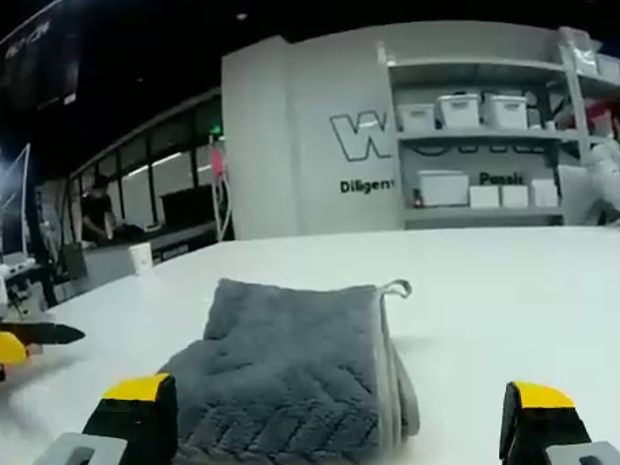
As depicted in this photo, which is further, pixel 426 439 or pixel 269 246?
pixel 269 246

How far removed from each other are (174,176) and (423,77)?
3.230 m

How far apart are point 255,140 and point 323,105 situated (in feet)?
2.369

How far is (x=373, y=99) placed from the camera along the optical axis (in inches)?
94.82

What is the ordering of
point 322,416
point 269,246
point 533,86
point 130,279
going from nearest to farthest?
point 322,416 → point 130,279 → point 269,246 → point 533,86

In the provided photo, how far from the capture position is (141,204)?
3820mm

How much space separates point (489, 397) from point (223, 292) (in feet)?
0.824

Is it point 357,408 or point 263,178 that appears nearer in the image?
point 357,408

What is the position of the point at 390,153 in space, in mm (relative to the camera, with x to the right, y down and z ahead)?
(705, -711, 2442)

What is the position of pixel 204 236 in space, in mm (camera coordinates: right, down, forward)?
(-1003, 29, 2606)

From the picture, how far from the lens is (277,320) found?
0.747 feet

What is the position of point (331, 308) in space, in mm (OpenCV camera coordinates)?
(18, 63, 233)

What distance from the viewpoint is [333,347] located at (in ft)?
0.571

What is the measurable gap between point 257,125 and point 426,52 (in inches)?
69.97

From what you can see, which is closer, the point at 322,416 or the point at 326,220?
the point at 322,416

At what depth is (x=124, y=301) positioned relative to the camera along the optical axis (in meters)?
0.492

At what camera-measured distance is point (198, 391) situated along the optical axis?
14.4cm

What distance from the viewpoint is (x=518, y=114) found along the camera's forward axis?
1503 mm

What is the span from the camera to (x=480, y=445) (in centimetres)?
11.8

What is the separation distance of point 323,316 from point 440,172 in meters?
2.075

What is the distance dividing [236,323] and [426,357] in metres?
0.173

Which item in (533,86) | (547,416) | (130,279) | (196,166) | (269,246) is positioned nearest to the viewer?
(547,416)

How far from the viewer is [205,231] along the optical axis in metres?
2.622
